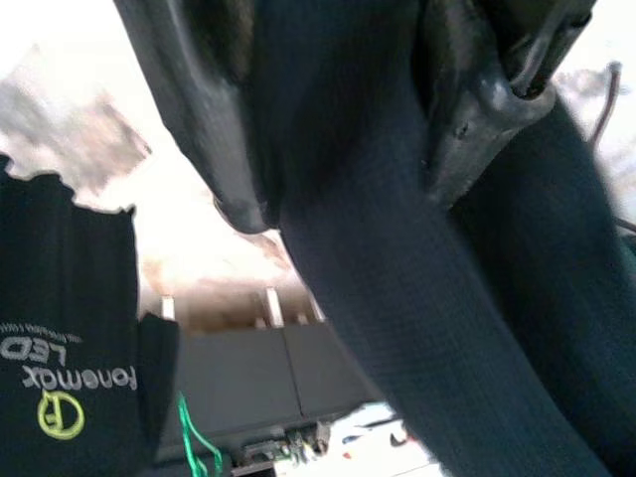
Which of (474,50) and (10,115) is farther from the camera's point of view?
(10,115)

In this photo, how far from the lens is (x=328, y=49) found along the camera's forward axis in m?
0.082

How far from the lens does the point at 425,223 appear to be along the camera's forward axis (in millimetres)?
87

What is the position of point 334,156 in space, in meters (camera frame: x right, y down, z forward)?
(0.003, -0.020, 0.090)

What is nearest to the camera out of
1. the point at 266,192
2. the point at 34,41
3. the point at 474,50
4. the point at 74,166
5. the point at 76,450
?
the point at 474,50

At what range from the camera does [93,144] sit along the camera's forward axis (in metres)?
0.869

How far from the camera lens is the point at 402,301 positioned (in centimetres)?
8.8

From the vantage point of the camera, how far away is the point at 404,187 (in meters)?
0.082

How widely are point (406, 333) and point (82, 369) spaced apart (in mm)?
730

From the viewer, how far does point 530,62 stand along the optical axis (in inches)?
2.26

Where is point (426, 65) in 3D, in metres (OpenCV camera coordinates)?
(0.020, -0.033, 0.073)

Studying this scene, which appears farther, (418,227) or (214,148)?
(418,227)

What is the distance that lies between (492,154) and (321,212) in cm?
3.8

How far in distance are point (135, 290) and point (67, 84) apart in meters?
0.433

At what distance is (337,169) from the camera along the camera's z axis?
3.62 inches

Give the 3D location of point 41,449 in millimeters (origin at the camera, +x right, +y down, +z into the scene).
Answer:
(-390, 286, 547)

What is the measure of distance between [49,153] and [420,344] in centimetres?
101.4

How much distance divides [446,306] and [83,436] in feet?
2.332

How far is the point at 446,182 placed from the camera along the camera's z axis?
78mm

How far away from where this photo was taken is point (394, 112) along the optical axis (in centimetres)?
8.2

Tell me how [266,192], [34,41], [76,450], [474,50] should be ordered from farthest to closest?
[34,41], [76,450], [266,192], [474,50]

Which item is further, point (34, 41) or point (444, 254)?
point (34, 41)

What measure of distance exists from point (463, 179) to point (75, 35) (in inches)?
34.90
